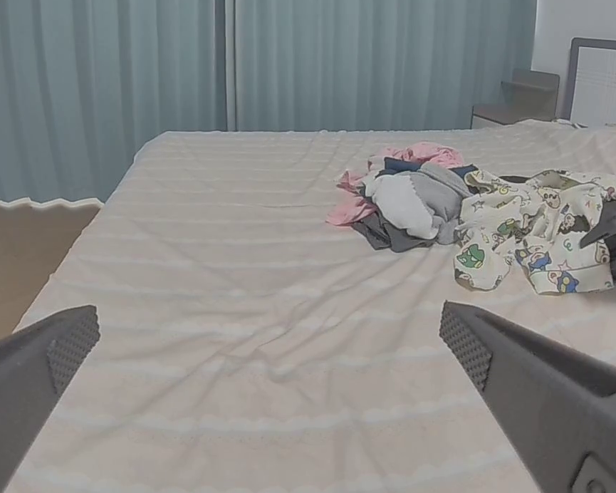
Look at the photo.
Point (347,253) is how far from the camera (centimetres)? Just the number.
67.2

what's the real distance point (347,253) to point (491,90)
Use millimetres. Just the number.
1714

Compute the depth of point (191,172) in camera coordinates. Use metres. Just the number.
0.986

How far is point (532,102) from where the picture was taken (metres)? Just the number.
1.767

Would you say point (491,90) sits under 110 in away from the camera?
Yes

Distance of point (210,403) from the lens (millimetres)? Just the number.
396

